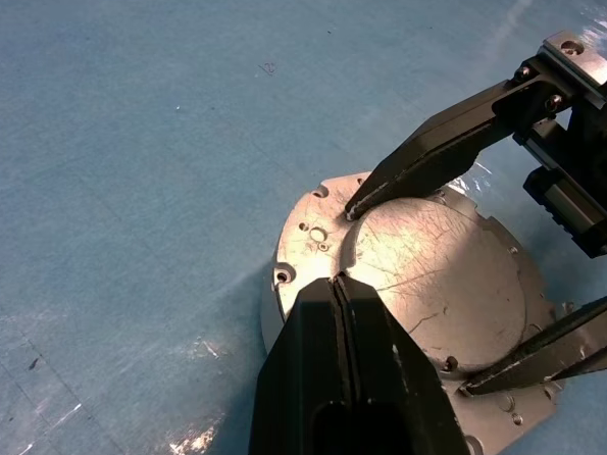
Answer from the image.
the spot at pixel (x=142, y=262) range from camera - 0.149 m.
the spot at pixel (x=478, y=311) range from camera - 0.114 m.
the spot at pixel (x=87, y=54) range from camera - 0.209 m.
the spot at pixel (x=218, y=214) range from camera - 0.169 m.
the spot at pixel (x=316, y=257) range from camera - 0.120 m.
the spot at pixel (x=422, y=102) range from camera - 0.266 m.
